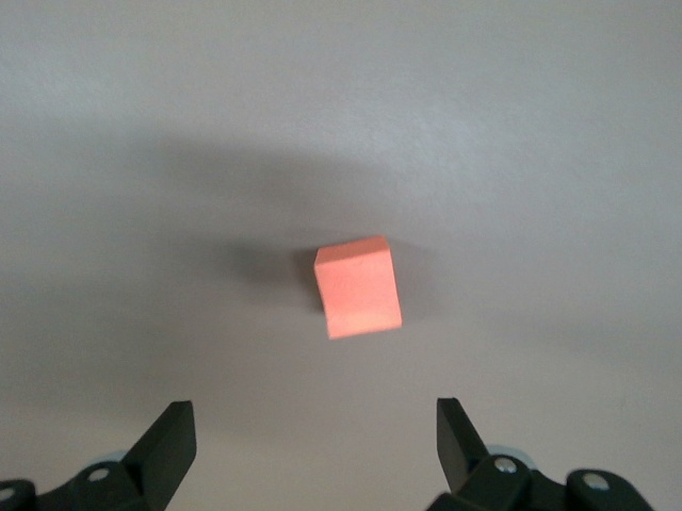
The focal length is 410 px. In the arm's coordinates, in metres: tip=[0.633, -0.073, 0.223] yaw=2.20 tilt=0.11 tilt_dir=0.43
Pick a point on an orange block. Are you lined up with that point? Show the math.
Orange block: pixel (354, 272)
Going straight down, the gripper lands at: (332, 288)
Gap right in the image ≈ 0.017 m
Gap up in the image ≈ 0.013 m
Image right, in the arm's axes = (cos(yaw), sin(yaw)) = (cos(2.20), sin(2.20)) = (-0.589, 0.808)
Image up, in the arm's axes = (-sin(yaw), cos(yaw)) = (-0.808, -0.589)
Move = gap right × image right + gap up × image up = 0.017 × (-0.589, 0.808) + 0.013 × (-0.808, -0.589) = (-0.021, 0.006) m
Target = tip + move = (0.633, -0.073) + (-0.021, 0.006) = (0.612, -0.067) m
Distance to move = √((-0.021)² + 0.006²) = 0.022 m
Lined up (within 0.02 m)? 0.022 ≥ 0.02, so no
